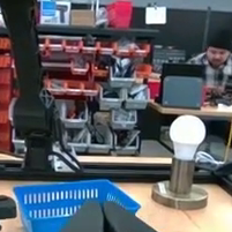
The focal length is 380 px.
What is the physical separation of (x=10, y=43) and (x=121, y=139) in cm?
176.9

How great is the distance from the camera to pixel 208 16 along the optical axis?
402.1 cm

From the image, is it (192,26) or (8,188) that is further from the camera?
(192,26)

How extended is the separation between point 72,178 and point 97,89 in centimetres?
156.6

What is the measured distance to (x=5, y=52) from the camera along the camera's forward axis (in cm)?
254.1

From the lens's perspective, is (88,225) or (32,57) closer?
(88,225)

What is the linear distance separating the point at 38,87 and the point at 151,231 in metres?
0.591

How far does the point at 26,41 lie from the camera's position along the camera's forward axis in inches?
23.83

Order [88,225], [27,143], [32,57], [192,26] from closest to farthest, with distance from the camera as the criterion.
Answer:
[88,225] < [32,57] < [27,143] < [192,26]

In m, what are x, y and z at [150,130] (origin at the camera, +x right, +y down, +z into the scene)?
(0.211, 0.102, 2.468)

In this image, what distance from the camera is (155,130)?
2.467 meters

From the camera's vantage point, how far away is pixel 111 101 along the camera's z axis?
222.6cm

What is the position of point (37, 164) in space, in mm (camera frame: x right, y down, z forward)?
(-154, 94, 713)

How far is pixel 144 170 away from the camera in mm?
783

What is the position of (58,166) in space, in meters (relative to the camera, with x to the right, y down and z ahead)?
(-0.118, 0.103, 0.744)

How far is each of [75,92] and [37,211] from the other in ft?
5.606

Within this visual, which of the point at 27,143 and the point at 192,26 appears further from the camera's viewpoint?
the point at 192,26

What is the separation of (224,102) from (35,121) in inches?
78.02

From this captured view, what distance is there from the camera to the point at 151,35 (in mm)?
2312

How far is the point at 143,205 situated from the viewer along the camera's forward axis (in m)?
0.640

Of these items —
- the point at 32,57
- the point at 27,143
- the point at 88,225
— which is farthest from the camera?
the point at 27,143

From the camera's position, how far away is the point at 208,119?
2263mm

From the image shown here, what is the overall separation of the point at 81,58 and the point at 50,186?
1.804 meters
